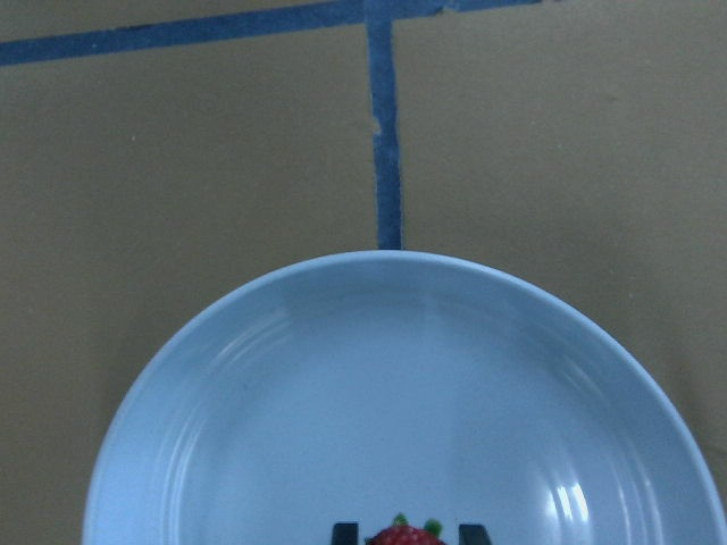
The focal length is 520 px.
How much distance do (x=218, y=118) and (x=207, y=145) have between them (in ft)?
0.039

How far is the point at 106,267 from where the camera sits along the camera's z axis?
0.709ft

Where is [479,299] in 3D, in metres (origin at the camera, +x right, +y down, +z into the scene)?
(0.043, 0.011, 0.192)

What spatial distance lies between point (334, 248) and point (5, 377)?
0.151 metres

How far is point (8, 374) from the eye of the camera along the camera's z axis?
8.69 inches

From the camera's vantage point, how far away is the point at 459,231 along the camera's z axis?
19.8 cm

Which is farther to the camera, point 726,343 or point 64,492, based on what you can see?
point 64,492

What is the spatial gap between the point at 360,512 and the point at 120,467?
0.092 m

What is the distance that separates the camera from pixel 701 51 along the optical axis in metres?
0.188

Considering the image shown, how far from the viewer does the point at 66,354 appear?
217mm

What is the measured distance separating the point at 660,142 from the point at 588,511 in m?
0.138

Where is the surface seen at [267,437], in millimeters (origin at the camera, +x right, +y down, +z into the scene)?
(-38, 67, 209)

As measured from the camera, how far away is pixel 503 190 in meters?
0.196

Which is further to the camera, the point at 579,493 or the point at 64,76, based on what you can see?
the point at 64,76

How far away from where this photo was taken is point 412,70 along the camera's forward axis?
20.2cm

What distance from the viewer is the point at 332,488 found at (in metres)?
0.206

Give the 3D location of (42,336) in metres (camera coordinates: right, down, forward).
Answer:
(-0.135, 0.028, 0.219)

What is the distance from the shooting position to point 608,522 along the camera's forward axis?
0.192m

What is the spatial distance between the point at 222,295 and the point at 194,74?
91 millimetres

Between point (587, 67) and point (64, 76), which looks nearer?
point (587, 67)

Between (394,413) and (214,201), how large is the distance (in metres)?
0.110
